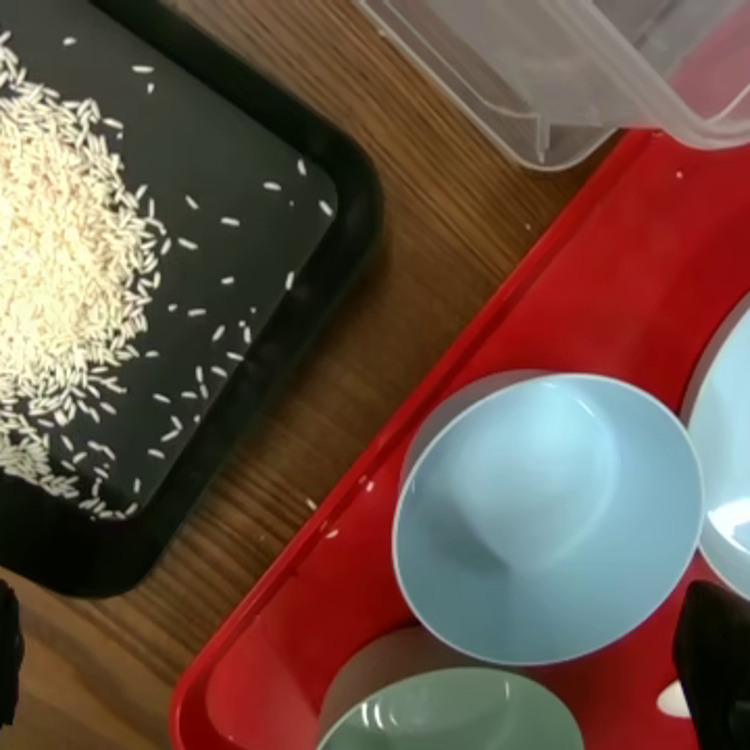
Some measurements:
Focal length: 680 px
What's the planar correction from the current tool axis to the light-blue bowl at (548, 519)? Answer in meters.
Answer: Right by 0.087 meters, then down by 0.115 meters
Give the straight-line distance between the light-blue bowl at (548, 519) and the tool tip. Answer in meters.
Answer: 0.223 meters
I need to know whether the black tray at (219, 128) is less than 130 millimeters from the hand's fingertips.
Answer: No
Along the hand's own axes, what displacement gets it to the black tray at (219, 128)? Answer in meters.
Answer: Left by 0.047 meters, then up by 0.046 meters, then forward by 0.182 meters
